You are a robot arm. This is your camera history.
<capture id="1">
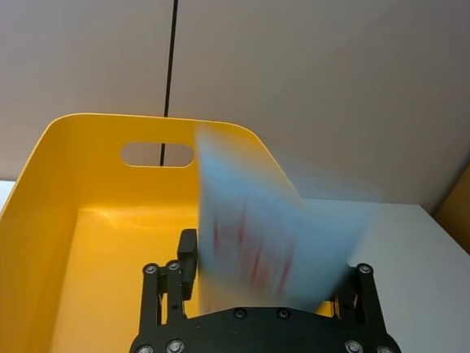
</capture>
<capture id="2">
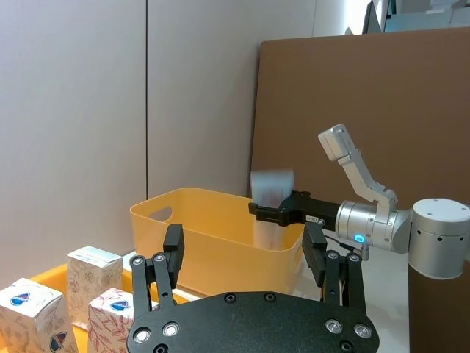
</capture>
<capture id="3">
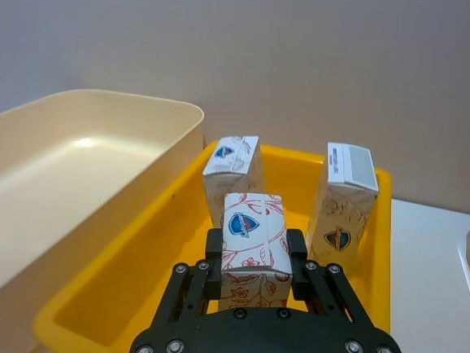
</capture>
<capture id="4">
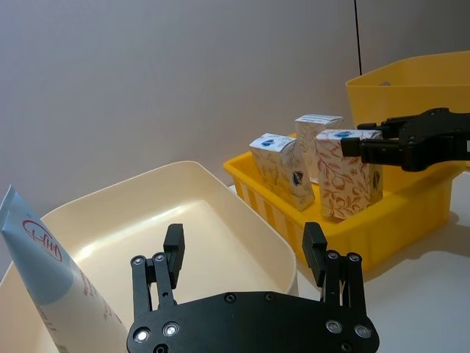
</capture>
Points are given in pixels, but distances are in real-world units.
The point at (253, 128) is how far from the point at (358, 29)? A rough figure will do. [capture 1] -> Close to 16cm.
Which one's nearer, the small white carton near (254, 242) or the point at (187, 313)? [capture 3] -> The point at (187, 313), it seems.
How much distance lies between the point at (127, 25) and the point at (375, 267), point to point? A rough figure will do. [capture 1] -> Approximately 38cm.
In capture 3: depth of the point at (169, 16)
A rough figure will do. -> The camera is 37cm from the point at (169, 16).
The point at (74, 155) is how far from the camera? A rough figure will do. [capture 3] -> Looks like 46cm.
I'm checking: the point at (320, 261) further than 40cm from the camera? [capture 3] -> No.
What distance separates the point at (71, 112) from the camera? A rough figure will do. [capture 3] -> Approximately 47cm.
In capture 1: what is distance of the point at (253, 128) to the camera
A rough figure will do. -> 39cm from the camera.
